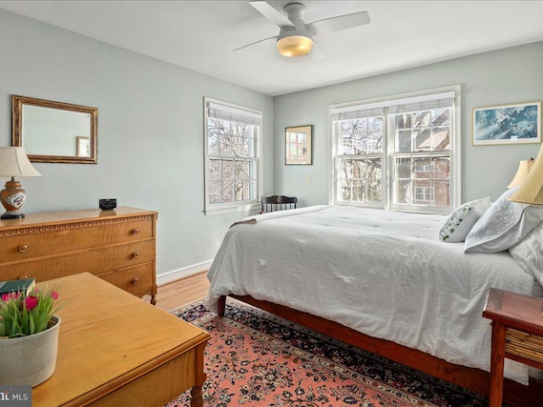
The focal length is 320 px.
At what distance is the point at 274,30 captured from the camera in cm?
284

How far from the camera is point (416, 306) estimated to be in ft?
5.67

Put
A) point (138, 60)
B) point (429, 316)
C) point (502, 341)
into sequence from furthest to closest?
1. point (138, 60)
2. point (429, 316)
3. point (502, 341)

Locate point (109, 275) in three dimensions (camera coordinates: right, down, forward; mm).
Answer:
(-1359, 608, 2638)

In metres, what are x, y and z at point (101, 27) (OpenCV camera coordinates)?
(-1.49, -1.55, 2.77)

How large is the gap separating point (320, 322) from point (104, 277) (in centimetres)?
179

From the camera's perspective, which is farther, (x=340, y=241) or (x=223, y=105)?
(x=223, y=105)

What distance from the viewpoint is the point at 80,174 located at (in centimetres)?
294

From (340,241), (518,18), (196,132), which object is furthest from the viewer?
(196,132)

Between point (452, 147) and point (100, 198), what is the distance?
12.7ft

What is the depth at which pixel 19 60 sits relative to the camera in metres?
2.56

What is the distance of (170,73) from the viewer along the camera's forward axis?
144 inches

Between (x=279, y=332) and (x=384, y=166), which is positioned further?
(x=384, y=166)

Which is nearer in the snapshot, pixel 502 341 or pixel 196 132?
pixel 502 341

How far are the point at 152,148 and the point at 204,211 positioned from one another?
1055mm

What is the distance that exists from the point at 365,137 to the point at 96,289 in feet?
12.7

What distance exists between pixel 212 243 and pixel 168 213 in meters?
0.82

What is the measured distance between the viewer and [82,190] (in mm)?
2956

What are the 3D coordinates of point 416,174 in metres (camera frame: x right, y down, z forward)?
(1.83, -0.36, 3.97)

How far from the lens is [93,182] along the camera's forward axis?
9.94ft

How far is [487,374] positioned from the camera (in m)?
1.55

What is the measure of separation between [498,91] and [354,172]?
184 cm

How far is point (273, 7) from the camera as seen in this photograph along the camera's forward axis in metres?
2.32
